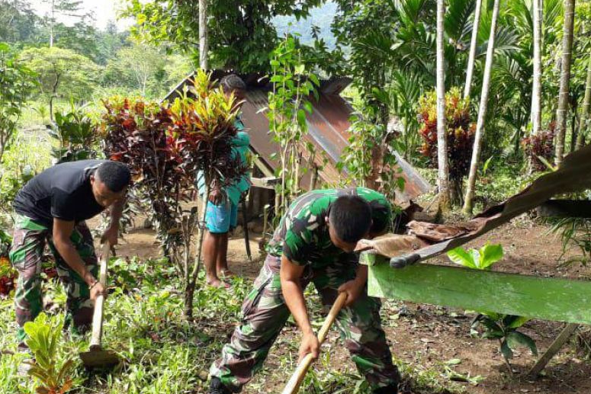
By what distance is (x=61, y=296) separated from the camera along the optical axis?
4.52 metres

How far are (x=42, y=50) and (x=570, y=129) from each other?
63.8ft

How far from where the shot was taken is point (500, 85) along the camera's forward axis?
11531 millimetres

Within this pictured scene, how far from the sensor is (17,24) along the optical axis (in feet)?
164

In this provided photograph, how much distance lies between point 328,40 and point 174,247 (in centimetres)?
515

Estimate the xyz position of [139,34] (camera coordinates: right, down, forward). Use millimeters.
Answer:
(-2378, -2493, 8784)

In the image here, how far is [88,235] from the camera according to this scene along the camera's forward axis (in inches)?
165

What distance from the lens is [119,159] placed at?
461cm

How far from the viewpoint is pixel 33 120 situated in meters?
21.7

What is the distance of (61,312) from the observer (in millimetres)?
4310

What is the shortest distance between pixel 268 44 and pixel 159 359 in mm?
5678

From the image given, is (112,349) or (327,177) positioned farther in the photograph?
(327,177)

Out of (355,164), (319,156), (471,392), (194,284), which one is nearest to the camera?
(471,392)

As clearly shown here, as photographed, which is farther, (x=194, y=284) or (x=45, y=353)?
(x=194, y=284)

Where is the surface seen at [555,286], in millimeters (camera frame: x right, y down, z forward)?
(919, 317, 1969)

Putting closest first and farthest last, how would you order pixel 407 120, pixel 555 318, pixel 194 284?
pixel 555 318 < pixel 194 284 < pixel 407 120

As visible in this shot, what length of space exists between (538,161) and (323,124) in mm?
3680

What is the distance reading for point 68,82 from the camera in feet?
76.6

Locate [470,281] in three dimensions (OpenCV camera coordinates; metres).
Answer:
(0.65, 0.31, 2.08)

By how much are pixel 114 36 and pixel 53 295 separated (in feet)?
238

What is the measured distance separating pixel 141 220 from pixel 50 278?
10.2 ft

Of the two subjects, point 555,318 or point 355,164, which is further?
point 355,164

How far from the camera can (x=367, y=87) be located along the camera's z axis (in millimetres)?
10588
